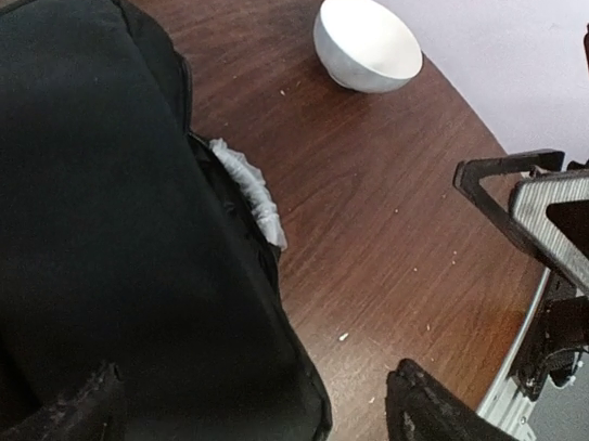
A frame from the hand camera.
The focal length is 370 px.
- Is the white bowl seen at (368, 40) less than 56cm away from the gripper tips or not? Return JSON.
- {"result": true}
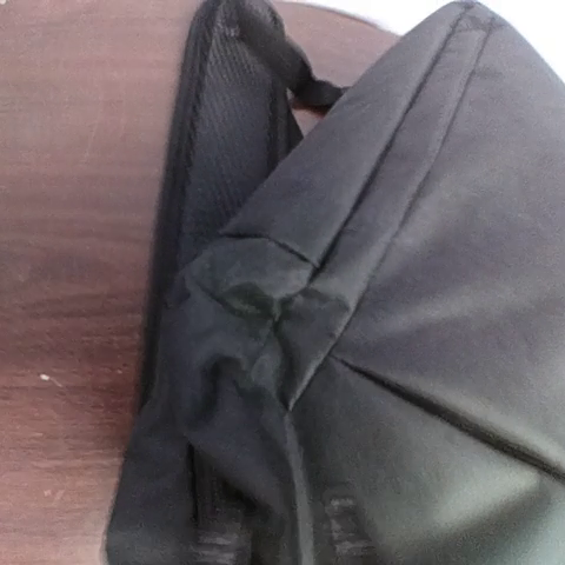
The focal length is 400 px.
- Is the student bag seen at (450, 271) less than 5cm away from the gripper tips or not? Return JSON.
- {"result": false}
